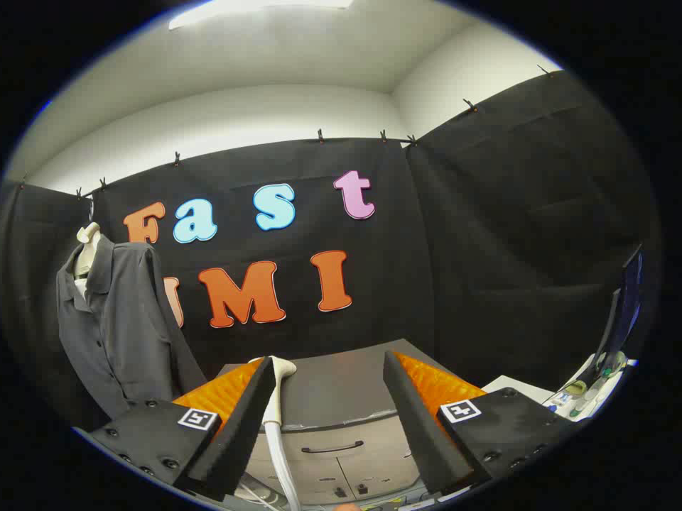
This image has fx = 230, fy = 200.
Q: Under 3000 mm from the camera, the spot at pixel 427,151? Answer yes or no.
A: Yes
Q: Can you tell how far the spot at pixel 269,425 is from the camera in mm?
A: 270 mm
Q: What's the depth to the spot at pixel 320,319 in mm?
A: 1101 mm
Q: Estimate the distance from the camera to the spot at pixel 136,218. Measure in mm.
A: 892 mm
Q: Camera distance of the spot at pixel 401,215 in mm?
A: 1268 mm
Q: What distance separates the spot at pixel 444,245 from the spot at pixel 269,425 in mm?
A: 1203 mm
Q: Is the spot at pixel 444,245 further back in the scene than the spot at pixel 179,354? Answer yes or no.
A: Yes
